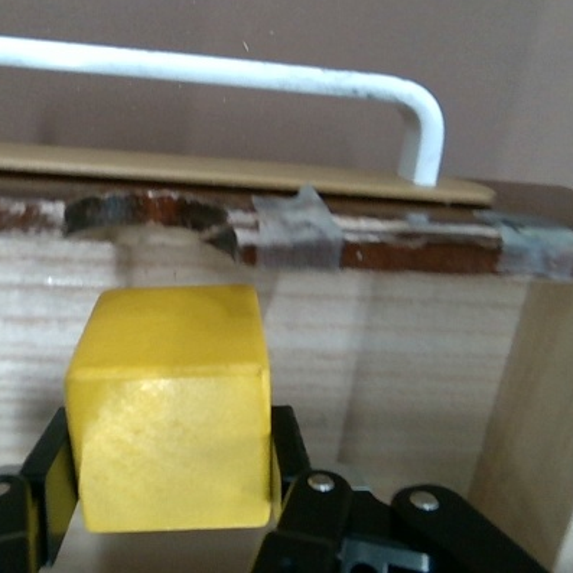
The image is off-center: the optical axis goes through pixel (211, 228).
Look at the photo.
### Estimate the camera-relative 3D coordinates of the handle. Units: cm. Axes: x right, y down, z forward.
[-1.9, -4.4, 14.5]

